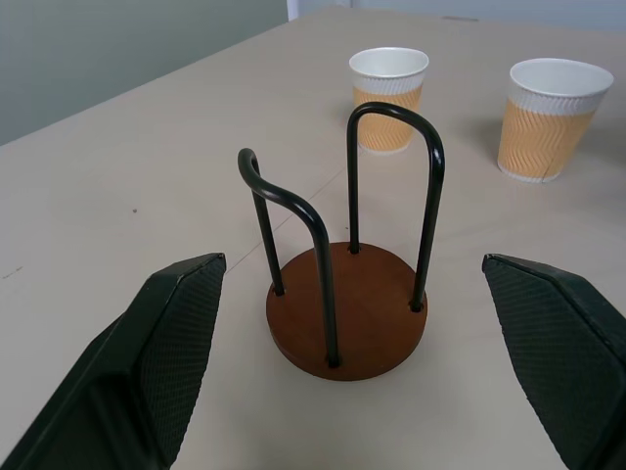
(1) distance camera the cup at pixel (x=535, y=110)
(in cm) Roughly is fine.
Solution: It's 29 centimetres away.
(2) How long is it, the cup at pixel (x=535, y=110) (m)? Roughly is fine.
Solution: About 0.10 metres.
